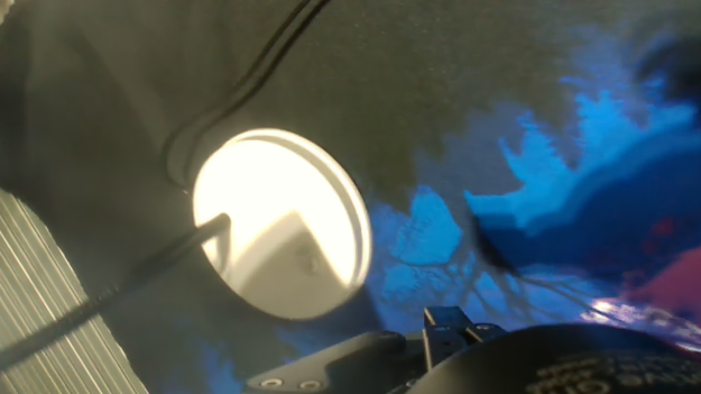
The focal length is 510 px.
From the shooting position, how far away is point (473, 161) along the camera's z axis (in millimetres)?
302

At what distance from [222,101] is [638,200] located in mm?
278

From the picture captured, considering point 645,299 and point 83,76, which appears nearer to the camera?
point 645,299

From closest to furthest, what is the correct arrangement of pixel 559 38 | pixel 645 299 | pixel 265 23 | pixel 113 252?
pixel 559 38, pixel 645 299, pixel 265 23, pixel 113 252

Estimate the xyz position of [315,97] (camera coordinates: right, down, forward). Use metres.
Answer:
(-0.023, -0.066, 0.337)

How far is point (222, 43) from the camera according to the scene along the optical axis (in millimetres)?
357

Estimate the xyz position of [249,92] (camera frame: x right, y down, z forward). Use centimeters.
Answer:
(-7.1, -7.4, 36.1)

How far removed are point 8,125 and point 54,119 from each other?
67mm

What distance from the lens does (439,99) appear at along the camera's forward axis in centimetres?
30.0

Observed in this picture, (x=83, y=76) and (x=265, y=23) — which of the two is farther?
(x=83, y=76)

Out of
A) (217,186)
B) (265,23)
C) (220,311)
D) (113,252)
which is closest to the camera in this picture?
(265,23)

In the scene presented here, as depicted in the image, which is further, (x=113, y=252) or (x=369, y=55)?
(x=113, y=252)

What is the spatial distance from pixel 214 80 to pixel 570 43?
238mm

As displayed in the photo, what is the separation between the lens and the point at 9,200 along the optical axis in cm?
55.3

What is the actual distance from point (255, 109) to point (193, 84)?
0.056 m

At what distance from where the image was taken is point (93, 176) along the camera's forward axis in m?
0.467

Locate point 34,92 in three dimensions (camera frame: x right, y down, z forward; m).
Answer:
(-0.283, -0.093, 0.462)

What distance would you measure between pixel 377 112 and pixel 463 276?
120mm

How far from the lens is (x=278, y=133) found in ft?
1.169

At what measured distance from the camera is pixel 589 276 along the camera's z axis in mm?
292

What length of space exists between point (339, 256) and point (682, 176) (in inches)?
8.01

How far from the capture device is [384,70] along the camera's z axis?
31.0 cm

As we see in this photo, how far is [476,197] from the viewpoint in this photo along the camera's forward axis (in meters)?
0.309
